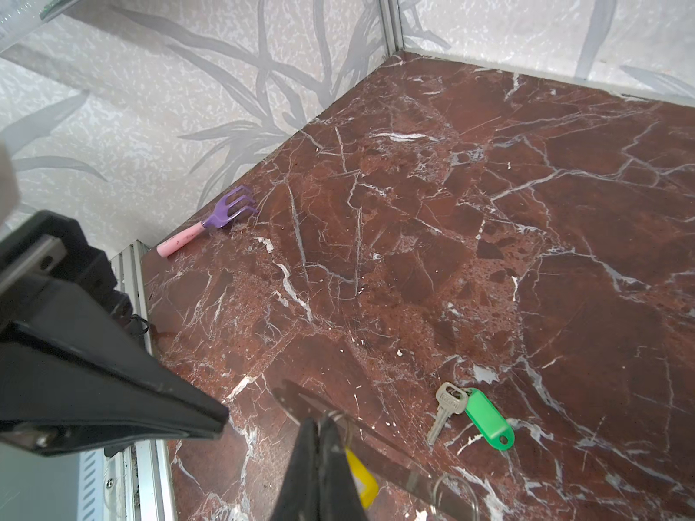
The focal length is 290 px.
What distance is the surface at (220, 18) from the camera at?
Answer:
I'd estimate 19.9in.
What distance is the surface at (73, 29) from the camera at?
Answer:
I'd estimate 16.0in.
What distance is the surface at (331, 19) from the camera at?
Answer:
I'd estimate 24.2in.
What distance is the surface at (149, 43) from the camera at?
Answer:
I'd estimate 18.3in.
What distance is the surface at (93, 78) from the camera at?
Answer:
I'd estimate 17.6in.
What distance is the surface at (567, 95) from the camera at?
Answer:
I'd estimate 17.5in.
